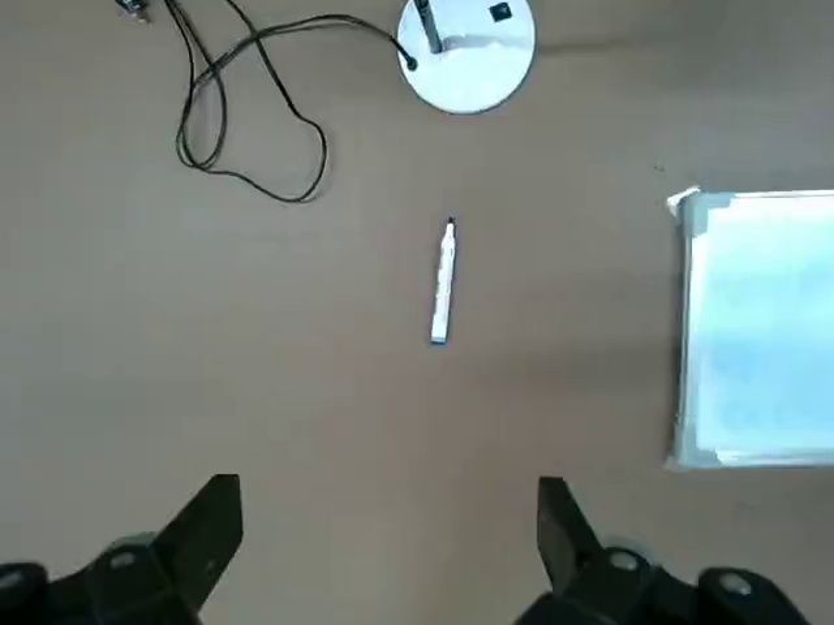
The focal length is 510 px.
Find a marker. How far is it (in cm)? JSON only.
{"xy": [450, 237], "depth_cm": 54.8}
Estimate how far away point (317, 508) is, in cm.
59.5
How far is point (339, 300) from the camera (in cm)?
56.3
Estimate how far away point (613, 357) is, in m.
0.558
